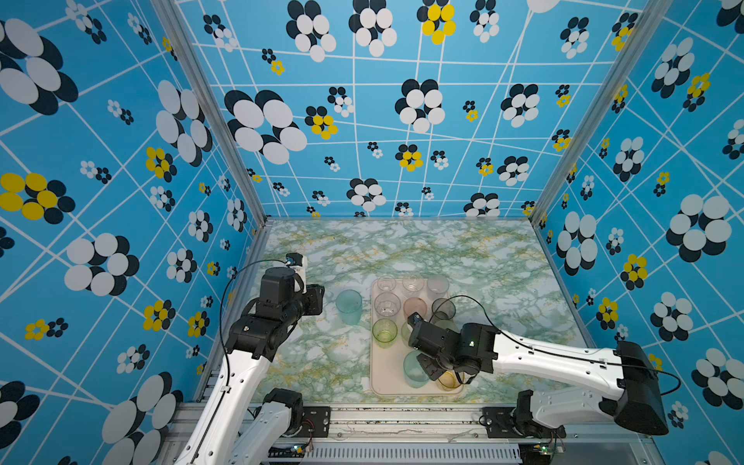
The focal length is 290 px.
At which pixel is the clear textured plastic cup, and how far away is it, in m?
(434, 283), 0.937 m
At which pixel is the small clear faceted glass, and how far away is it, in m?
(412, 283), 0.881 m
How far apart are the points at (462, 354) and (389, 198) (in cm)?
80.4
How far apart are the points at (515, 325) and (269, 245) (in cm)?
94.7
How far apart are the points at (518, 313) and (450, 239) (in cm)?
36.9
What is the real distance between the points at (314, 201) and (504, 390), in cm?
95.7
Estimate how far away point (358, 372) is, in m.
0.841
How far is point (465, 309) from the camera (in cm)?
97.4
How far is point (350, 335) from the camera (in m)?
0.911
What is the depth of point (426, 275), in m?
1.054
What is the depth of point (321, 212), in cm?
125.6
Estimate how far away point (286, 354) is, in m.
0.872
